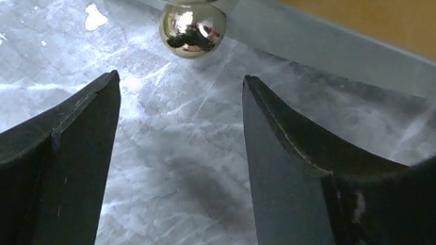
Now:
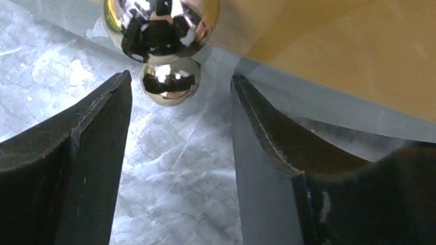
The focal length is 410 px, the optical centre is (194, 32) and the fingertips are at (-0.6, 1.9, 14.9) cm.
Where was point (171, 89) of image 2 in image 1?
[193, 41]
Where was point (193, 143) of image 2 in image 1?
[214, 95]
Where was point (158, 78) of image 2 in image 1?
[179, 28]
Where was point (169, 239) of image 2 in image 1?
[186, 191]
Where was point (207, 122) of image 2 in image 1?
[229, 74]
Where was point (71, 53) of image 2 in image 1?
out of view
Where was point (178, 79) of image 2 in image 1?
[200, 30]
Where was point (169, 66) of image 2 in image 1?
[192, 14]
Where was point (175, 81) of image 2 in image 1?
[197, 32]
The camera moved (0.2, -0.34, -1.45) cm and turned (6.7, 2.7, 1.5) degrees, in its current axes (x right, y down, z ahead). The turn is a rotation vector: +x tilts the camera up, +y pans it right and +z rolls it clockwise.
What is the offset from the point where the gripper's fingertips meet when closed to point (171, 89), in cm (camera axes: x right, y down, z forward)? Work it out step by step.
Match in image 1: (193, 41)
Lens distortion: small
Without the rotation = (193, 41) rotated by (-6.7, -2.7, -1.5) degrees = (174, 90)
Shift in x = 174 − 171 = 3 px, too small to triangulate
Depth ≈ 14.2 cm
Right of the camera = (x − centre x) × depth / focal length = (171 − 194) × 14.2 / 410 = -0.8 cm
Down from the camera = (y − centre y) × depth / focal length = (89 − 32) × 14.2 / 410 = 2.0 cm
Offset = (right, down, depth) − fingertips = (-0.8, 2.0, 14.2) − (-0.6, 1.9, 14.9) = (-0.2, 0.1, -0.7) cm
Between the fingers? yes
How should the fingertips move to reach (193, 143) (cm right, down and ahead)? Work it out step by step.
Match in image 1: (214, 95)
Lens distortion: small
Without the rotation = (214, 95) rotated by (-6.7, -2.7, -1.5) degrees = (197, 145)
Shift in x = 197 − 193 = 4 px, too small to triangulate
Depth ≈ 20.4 cm
Right of the camera = (x − centre x) × depth / focal length = (193 − 194) × 20.4 / 410 = 0.0 cm
Down from the camera = (y − centre y) × depth / focal length = (143 − 32) × 20.4 / 410 = 5.5 cm
Offset = (right, down, depth) − fingertips = (0.0, 5.5, 20.4) − (-0.6, 1.9, 14.9) = (0.6, 3.6, 5.5) cm
Between the fingers? no
